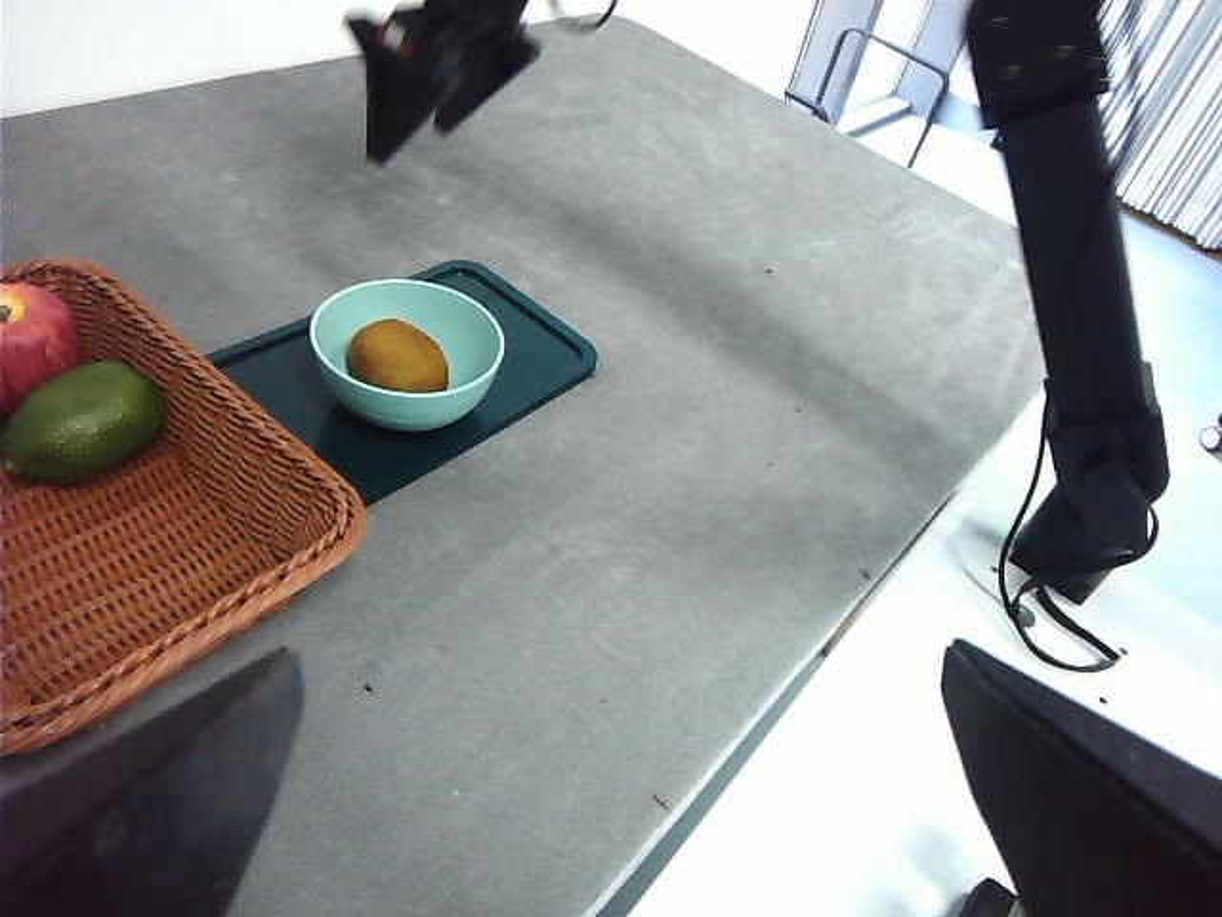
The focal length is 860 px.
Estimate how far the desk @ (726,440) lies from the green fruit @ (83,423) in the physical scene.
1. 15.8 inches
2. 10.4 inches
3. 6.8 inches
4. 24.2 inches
1.
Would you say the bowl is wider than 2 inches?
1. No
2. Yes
2.
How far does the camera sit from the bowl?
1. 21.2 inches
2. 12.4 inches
1.
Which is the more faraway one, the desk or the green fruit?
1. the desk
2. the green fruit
1.
